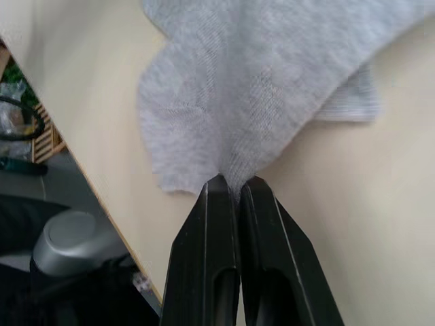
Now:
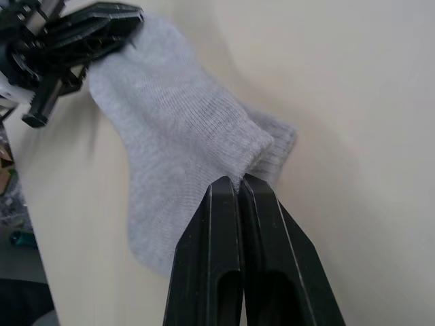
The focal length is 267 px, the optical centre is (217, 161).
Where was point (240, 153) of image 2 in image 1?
moved
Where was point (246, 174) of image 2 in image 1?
on the gripper
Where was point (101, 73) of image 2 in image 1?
out of view
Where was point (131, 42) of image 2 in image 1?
out of view
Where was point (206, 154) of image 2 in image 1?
moved
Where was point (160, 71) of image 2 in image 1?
out of view
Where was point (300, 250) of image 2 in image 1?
on the gripper
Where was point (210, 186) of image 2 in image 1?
on the gripper
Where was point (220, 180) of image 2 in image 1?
on the gripper
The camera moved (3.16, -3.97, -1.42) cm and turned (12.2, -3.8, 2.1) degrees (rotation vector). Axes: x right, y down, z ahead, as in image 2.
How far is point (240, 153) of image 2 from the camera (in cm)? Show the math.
Same point in image 1: it moved, so can't triangulate
Depth by eye: about 9.3 cm
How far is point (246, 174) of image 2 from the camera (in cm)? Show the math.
Same point in image 1: it moves with the camera, so can't triangulate
Depth by eye: about 8.7 cm
